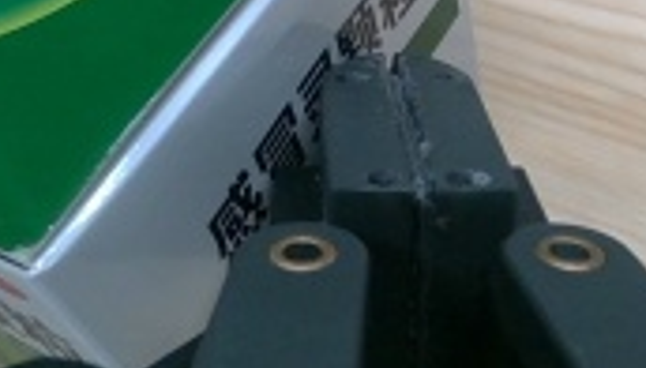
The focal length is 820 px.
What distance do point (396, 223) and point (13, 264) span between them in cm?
3.8

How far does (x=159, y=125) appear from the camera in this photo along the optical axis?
90 millimetres

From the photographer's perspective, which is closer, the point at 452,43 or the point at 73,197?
the point at 73,197

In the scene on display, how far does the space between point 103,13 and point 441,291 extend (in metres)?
0.053

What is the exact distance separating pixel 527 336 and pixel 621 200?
9.7cm

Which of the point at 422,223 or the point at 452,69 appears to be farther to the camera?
the point at 452,69

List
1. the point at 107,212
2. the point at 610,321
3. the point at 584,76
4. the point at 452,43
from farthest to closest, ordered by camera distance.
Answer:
the point at 584,76
the point at 452,43
the point at 107,212
the point at 610,321

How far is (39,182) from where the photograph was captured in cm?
8.6

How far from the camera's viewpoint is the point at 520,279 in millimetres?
70

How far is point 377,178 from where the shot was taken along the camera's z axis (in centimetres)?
8.0

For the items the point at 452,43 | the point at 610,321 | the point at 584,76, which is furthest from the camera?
the point at 584,76

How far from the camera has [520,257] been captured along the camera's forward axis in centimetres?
7.3

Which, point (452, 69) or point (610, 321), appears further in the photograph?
point (452, 69)

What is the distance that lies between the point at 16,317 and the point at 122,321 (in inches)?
0.69

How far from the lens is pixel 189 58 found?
93mm

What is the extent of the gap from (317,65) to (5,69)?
0.037m

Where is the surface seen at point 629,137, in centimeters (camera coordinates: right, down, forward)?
(6.2, -1.0, 16.4)

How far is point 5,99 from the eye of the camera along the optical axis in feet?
0.306

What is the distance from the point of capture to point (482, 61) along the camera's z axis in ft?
0.590

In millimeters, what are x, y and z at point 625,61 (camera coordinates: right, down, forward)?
(65, -27, 175)

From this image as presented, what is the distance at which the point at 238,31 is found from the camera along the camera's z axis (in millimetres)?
97

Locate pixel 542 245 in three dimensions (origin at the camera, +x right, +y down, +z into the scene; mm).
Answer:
(20, 5, 74)
